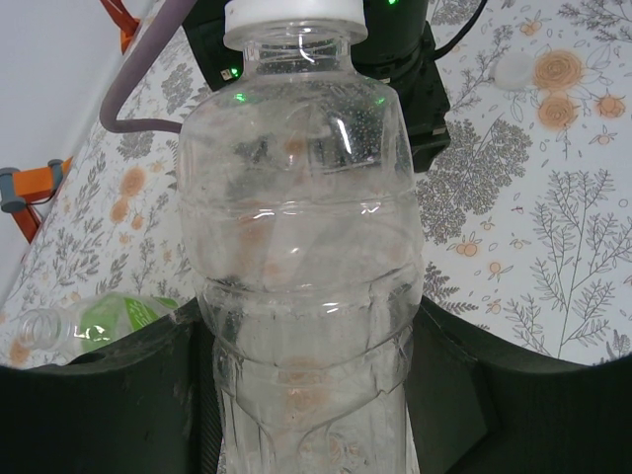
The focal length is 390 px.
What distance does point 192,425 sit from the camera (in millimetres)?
96

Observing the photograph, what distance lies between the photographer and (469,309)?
1.056 ft

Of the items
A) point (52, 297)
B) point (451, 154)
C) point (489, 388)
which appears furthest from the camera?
point (52, 297)

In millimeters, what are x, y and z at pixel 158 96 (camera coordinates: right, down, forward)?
(-209, -193, 523)

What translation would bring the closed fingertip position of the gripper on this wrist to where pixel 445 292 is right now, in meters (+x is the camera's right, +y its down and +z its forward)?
(0.114, 0.028, 0.182)

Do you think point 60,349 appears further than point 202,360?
Yes

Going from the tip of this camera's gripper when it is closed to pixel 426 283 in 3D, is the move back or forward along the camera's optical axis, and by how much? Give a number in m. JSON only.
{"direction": "forward", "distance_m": 0.190}

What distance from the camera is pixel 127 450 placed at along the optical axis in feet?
0.224

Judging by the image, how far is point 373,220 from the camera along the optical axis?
7.7 centimetres

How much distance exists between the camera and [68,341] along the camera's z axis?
28.7cm

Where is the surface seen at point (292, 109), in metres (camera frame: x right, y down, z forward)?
(-0.004, -0.024, 0.074)

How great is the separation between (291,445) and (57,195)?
0.605 meters

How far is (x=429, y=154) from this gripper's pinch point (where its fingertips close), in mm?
204

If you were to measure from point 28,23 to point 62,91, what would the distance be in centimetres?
8.8

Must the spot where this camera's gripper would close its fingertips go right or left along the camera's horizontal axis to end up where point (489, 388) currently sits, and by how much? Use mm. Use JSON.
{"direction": "right", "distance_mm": 28}

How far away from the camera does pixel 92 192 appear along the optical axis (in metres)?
0.526

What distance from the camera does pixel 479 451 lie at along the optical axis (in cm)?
7.0

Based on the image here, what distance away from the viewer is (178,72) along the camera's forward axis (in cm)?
52.0

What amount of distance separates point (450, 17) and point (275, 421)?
0.432m

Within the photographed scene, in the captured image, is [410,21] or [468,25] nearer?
[410,21]

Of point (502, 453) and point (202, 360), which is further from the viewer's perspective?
point (202, 360)

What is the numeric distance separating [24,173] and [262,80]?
616 mm

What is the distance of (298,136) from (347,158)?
1.0 centimetres

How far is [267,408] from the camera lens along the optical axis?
84 millimetres

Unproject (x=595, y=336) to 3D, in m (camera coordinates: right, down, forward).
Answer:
(0.212, 0.074, 0.286)

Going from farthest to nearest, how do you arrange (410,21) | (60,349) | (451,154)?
1. (451,154)
2. (60,349)
3. (410,21)

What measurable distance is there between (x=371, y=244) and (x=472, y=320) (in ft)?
0.916
